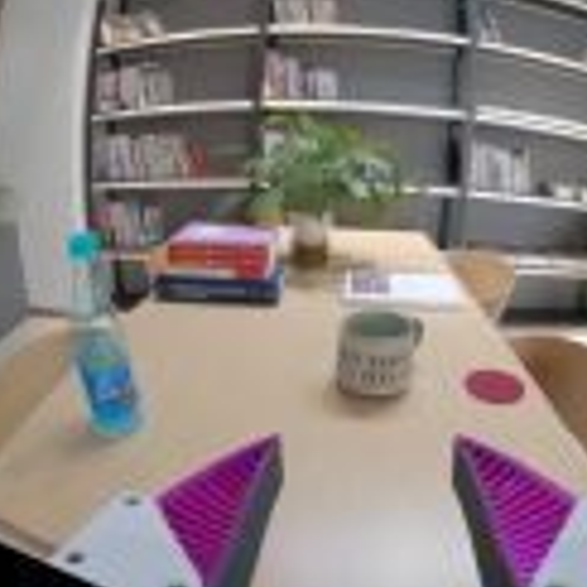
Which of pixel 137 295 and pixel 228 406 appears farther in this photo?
pixel 137 295

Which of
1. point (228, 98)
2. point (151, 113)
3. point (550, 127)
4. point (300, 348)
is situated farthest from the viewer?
point (228, 98)

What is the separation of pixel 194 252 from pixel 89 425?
16.84 inches

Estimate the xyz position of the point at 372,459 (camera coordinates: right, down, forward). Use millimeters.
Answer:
(79, 177, 418)

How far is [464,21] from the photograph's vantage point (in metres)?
1.859

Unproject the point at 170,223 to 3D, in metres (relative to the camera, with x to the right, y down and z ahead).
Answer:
(-0.792, -0.432, 2.581)

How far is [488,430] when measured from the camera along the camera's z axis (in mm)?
444

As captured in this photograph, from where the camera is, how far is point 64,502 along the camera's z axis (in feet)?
1.102

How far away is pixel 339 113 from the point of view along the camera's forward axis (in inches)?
86.83

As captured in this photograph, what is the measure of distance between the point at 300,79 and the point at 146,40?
3.032 ft

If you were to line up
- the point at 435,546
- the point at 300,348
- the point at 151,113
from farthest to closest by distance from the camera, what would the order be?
the point at 151,113 → the point at 300,348 → the point at 435,546

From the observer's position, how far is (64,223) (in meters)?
2.256

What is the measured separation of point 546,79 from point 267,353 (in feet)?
7.946

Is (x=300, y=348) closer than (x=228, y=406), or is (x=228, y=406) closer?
(x=228, y=406)

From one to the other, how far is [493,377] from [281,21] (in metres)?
2.128

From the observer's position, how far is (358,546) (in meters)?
0.313

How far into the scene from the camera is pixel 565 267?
6.684 ft

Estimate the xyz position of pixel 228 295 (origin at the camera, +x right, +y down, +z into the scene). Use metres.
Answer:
(-0.127, 0.005, 0.809)

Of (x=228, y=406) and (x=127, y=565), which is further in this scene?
(x=228, y=406)

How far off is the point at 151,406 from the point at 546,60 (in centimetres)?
233.1

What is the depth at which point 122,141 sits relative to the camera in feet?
7.352

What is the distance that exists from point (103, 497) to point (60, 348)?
46.1 centimetres

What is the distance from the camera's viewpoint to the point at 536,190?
86.58 inches
